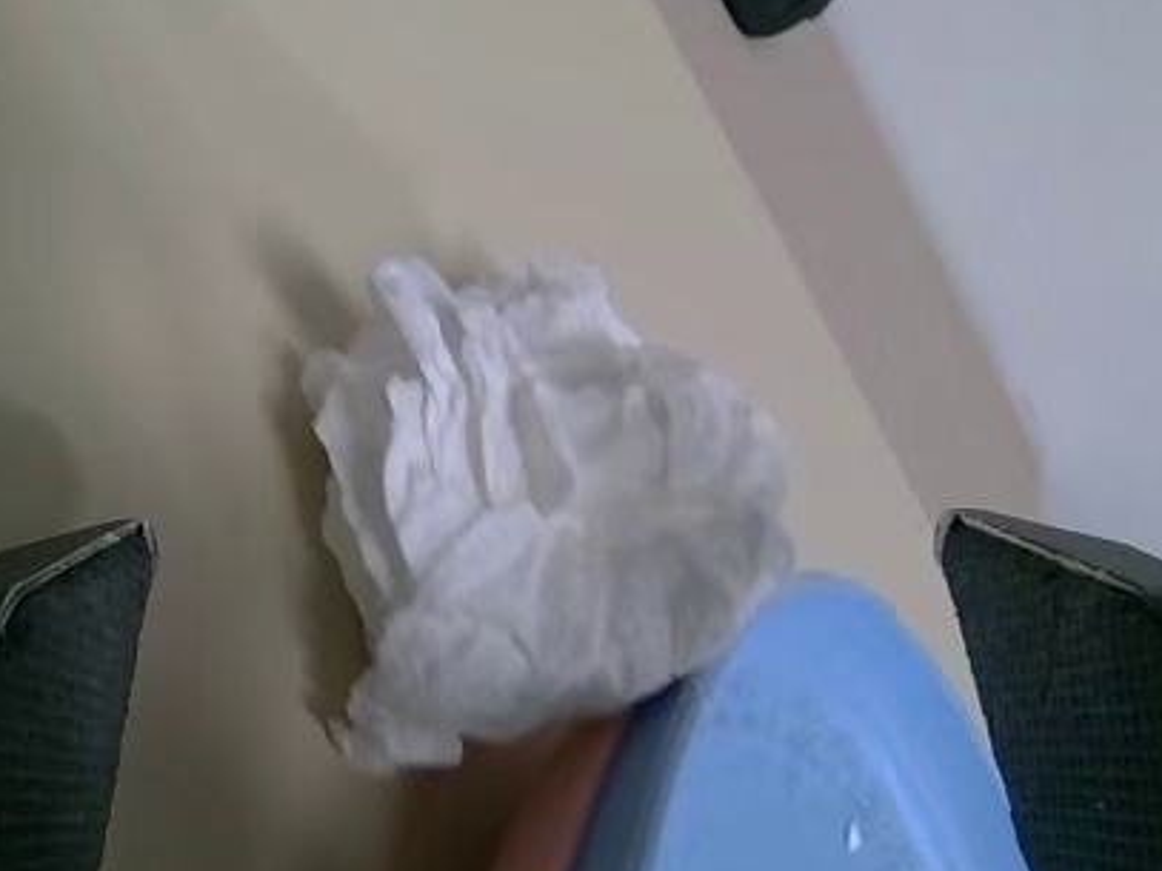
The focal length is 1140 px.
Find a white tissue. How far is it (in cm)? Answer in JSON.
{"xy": [558, 535], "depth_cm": 12.7}
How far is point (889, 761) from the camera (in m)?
0.229
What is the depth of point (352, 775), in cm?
13.2
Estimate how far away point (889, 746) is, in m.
0.228
